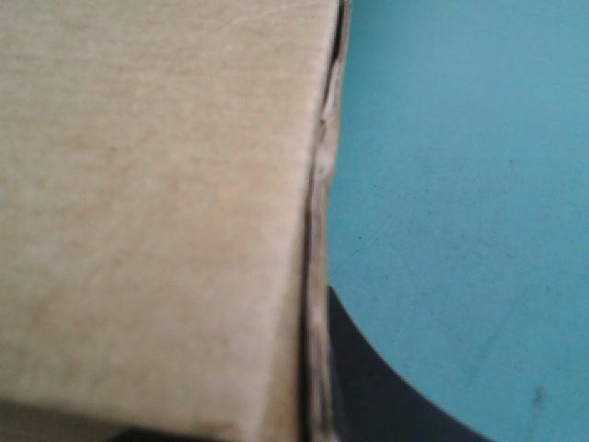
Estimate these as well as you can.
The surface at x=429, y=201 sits 28.5 centimeters from the camera.
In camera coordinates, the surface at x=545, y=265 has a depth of 26.3 centimeters.
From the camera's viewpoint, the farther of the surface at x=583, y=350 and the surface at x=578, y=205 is the surface at x=578, y=205.
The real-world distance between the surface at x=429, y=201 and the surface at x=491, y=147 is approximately 6.3 centimeters.
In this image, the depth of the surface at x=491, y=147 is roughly 30.6 centimeters.
